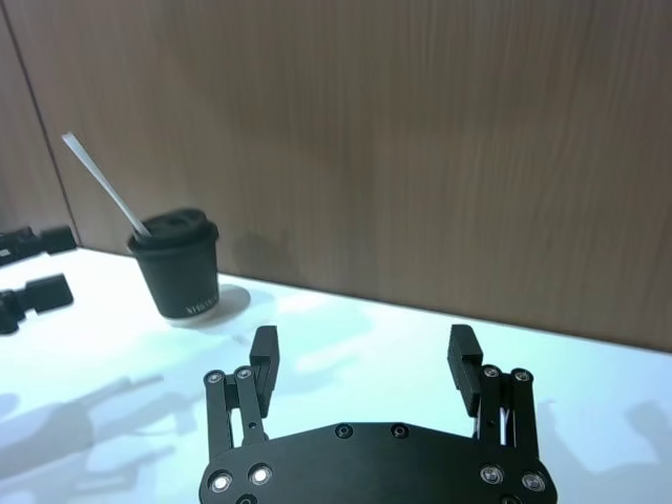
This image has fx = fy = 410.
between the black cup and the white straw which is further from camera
the black cup

